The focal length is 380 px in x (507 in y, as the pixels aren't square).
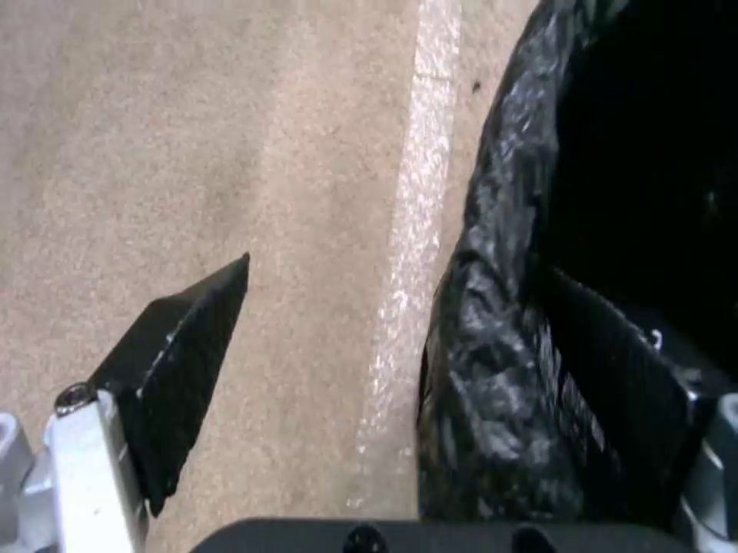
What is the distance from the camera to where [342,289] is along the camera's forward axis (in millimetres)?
343

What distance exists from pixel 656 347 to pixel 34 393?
0.41 metres

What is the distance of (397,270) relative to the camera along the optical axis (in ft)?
1.16

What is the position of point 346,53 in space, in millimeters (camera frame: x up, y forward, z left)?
(178, 401, 24)

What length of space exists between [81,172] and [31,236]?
5.9 centimetres

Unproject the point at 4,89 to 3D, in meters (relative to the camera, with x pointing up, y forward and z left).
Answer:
(0.136, 0.367, 0.362)

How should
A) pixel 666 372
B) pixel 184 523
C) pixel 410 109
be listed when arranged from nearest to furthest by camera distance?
pixel 666 372, pixel 184 523, pixel 410 109

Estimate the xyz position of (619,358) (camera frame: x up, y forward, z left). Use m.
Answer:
(-0.015, 0.086, -0.058)

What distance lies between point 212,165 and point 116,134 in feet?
0.32

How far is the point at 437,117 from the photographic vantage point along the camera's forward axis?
0.39 meters

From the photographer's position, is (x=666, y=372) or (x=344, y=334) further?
(x=344, y=334)

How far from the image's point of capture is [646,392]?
78 mm

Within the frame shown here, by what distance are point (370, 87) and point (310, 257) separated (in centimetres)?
15.5

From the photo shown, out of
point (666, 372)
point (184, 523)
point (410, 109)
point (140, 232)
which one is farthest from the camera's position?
point (410, 109)

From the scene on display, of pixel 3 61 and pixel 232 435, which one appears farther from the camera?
pixel 3 61

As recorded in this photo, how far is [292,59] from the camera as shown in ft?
1.29

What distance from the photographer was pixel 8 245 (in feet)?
1.08

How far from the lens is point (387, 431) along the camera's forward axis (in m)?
0.32

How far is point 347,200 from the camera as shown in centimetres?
36.6

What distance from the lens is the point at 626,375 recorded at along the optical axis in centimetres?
8.4

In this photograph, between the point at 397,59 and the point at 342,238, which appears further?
the point at 397,59

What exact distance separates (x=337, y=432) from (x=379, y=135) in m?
0.22

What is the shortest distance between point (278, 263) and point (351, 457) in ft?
0.47
